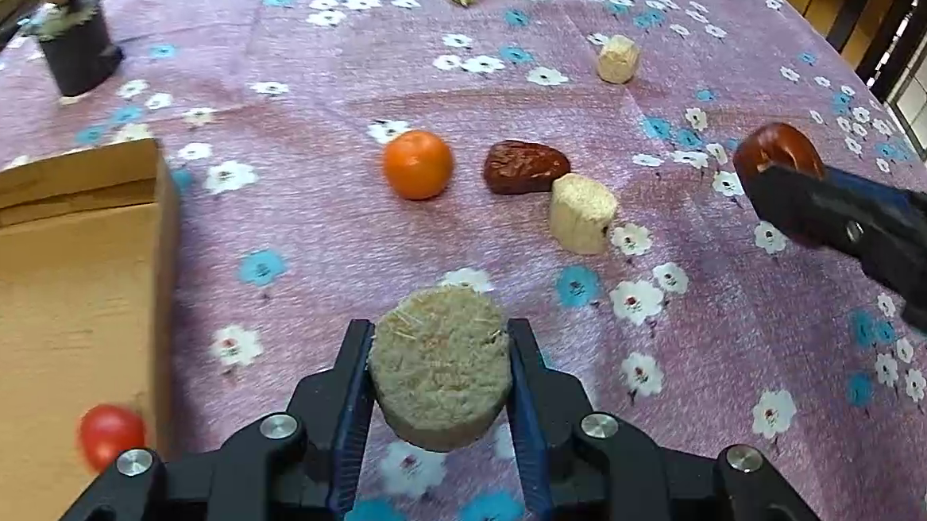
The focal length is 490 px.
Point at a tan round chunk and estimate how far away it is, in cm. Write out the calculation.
Pixel: (440, 371)
Edges: (369, 372), (510, 365)
Size in the image = sqrt((510 - 369)**2 + (372 - 365)**2) = 141 px
Physical size ~ 2.9 cm
Distance from the camera = focal length * physical size / size in the image = 490 * 2.9 / 141 = 10.1 cm
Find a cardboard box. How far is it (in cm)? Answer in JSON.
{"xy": [25, 196], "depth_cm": 19.5}
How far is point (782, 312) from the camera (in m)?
0.212
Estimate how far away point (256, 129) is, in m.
0.263
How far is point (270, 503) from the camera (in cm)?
6.0
